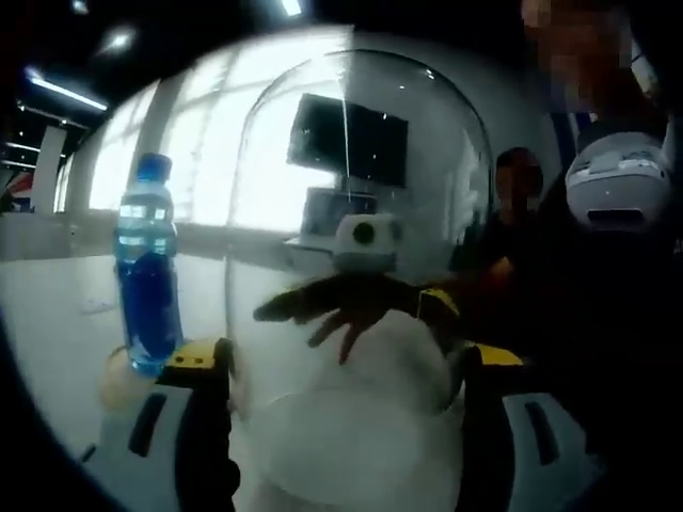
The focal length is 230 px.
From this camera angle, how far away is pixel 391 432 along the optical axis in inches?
5.67

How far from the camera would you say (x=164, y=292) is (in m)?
0.144

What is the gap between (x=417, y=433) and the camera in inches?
5.49

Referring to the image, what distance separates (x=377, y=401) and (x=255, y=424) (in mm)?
122

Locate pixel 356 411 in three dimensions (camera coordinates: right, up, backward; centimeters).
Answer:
(1.0, -15.6, -17.5)

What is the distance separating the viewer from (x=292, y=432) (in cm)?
13.7

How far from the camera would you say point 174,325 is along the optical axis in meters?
0.153

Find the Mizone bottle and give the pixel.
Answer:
[144, 272]

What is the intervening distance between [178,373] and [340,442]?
14.3 centimetres

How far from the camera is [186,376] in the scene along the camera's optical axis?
59 mm

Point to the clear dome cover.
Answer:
(358,213)

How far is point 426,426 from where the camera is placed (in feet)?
0.488

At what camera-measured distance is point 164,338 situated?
140mm

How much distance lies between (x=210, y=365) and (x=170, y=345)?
0.451 feet

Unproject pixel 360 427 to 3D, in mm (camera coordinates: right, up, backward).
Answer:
(12, -157, -152)
